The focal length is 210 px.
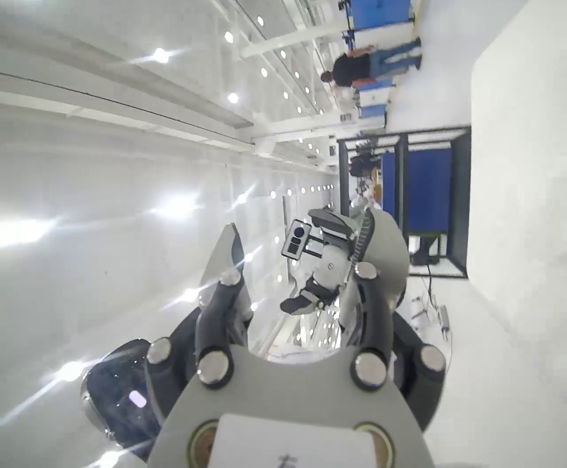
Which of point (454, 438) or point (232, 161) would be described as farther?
point (232, 161)

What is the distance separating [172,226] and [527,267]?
455.2cm

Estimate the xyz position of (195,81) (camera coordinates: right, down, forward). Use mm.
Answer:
(-1805, -2644, 3816)

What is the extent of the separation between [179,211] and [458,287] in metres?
4.538

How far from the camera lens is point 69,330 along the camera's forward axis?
8.751 feet

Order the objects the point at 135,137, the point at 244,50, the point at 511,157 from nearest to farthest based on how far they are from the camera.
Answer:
the point at 511,157 < the point at 135,137 < the point at 244,50

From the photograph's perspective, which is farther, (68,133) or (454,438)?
(68,133)

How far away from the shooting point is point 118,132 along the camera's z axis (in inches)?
130.80

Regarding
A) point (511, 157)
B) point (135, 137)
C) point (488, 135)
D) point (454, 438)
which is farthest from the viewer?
point (135, 137)

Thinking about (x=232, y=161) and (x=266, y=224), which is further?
(x=266, y=224)

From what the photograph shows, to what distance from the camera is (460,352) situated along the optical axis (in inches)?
78.92

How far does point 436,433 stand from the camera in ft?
7.523

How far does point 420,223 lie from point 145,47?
4.512 meters

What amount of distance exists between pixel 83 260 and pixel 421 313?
17.003 feet

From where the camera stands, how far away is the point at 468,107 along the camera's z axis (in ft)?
6.251

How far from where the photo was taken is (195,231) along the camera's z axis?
4.369 m

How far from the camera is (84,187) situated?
297.0cm

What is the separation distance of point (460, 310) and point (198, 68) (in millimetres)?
5473

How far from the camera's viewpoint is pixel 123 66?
296.1 cm

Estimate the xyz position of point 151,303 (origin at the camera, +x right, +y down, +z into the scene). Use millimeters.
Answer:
(-2495, 1428, 3595)

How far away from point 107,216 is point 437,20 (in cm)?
544.8

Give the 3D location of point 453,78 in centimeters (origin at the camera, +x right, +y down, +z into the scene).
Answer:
(173.5, -155.7, 219.2)

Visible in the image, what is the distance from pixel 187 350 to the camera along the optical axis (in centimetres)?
7.0
